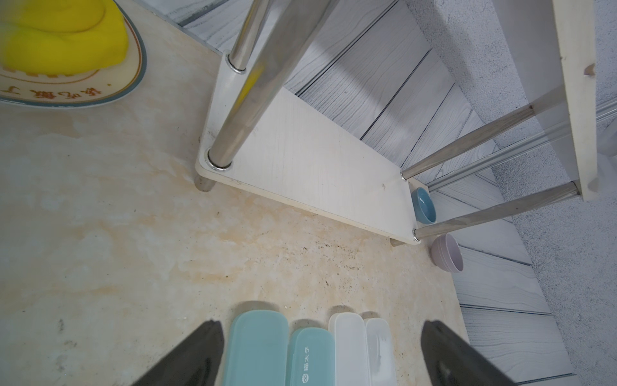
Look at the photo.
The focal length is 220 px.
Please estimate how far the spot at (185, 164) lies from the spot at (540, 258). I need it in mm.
924 millimetres
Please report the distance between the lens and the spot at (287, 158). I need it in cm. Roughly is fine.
32 centimetres
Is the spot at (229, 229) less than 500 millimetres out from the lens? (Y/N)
Y
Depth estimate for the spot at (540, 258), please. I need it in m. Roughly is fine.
0.63 metres
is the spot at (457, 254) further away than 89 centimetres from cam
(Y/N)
N
